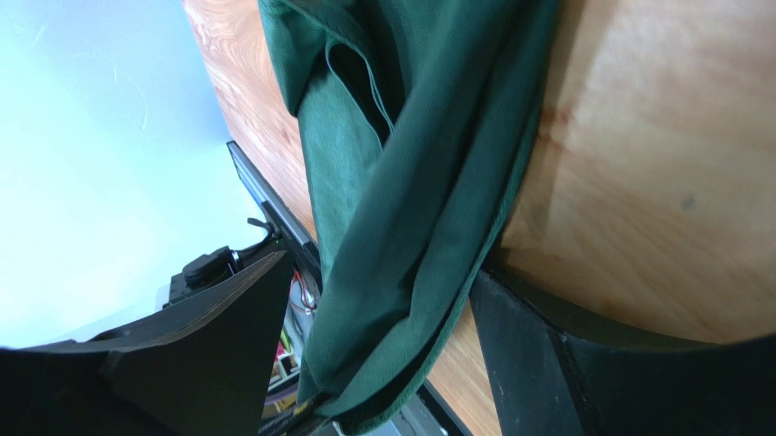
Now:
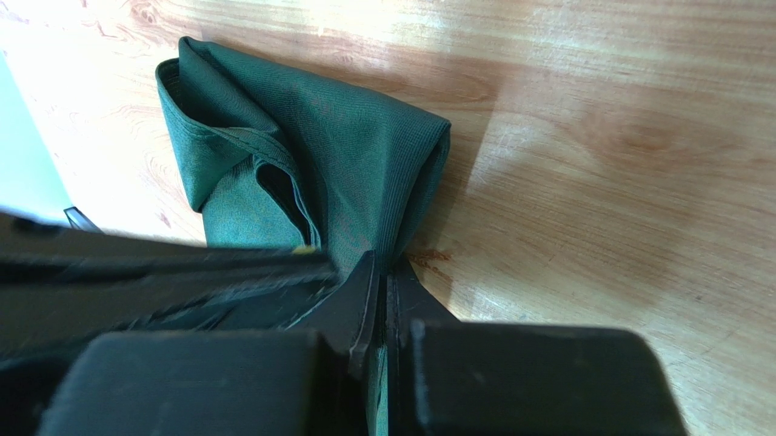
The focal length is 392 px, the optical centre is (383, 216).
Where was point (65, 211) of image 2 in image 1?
[227, 144]
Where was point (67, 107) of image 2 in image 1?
[217, 36]
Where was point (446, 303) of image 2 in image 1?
[560, 190]
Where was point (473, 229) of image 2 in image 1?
[611, 52]
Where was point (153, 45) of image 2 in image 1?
out of view
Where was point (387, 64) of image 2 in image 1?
out of view
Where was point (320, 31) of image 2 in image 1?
out of view
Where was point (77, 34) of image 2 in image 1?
out of view
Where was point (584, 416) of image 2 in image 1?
on the gripper
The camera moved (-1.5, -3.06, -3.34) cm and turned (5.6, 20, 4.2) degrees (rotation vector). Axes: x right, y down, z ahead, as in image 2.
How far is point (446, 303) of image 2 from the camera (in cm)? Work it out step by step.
Match in image 1: (560, 190)
Lens distortion: small
Corrected for the turn = (560, 190) rotated by (-5.6, -20, -4.2) degrees = (411, 222)
Disparity in y = 222 - 303 = -81 px
Pixels from centre = 222 - 216 = 6 px
Depth = (focal length * move down - pixels from centre * move ahead) / disparity = (392 * (-3.06) - 6 * (-3.34)) / (-81) = (-1199.52 - (-20.04)) / (-81) = -1179.48 / (-81) = 14.6 cm
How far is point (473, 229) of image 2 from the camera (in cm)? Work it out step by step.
Match in image 1: (611, 52)
Lens distortion: small
Corrected for the turn = (611, 52) rotated by (-5.6, -20, -4.2) degrees = (440, 102)
Disparity in y = 102 - 229 = -127 px
Pixels from centre = 102 - 216 = -114 px
Depth = (focal length * move down - pixels from centre * move ahead) / disparity = (392 * (-3.06) - (-114) * (-3.34)) / (-127) = (-1199.52 - 380.76) / (-127) = -1580.28 / (-127) = 12.4 cm
